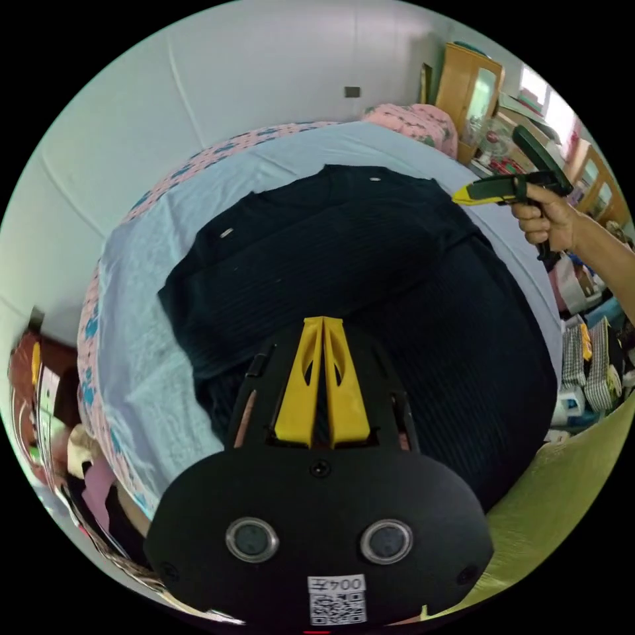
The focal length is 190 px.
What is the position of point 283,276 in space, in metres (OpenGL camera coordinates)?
(-0.045, 0.058, -0.227)

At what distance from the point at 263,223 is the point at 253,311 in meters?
0.162

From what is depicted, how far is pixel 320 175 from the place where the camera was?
1.079 feet

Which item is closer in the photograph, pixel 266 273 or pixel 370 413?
pixel 370 413

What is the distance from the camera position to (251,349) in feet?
0.662

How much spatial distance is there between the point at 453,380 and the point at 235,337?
0.269 m

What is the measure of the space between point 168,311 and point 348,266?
0.263 meters

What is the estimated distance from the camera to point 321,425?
0.187 m

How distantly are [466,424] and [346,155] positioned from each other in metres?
0.614

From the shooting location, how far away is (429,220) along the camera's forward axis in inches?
10.40

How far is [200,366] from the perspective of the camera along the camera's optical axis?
193mm

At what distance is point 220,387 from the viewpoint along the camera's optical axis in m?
0.191

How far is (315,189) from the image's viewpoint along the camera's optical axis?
310 mm

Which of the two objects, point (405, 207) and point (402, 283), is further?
point (405, 207)

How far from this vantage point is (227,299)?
0.720 ft

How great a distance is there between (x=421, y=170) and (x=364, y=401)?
57.4cm

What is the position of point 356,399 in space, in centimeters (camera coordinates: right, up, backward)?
(1.5, -3.1, -7.2)

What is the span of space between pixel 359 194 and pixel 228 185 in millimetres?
308

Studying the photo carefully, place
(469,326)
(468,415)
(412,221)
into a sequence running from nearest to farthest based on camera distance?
(468,415) → (469,326) → (412,221)

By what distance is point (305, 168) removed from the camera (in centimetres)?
34.8

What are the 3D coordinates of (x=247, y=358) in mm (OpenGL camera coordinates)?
(-82, -41, -199)

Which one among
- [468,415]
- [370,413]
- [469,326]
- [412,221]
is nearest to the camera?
[370,413]

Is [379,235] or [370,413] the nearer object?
[370,413]
